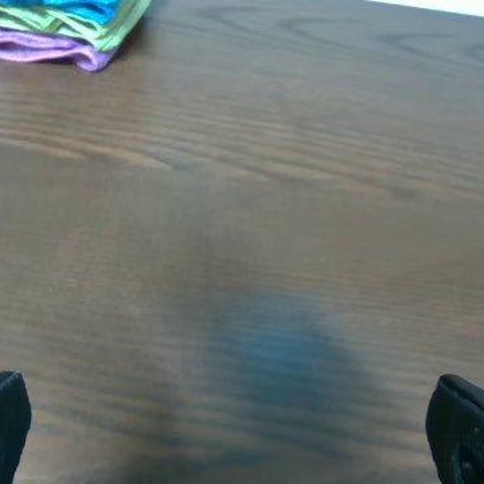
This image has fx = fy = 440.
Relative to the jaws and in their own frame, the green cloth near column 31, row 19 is 153 millimetres to the left, 80 millimetres up and 312 millimetres forward.
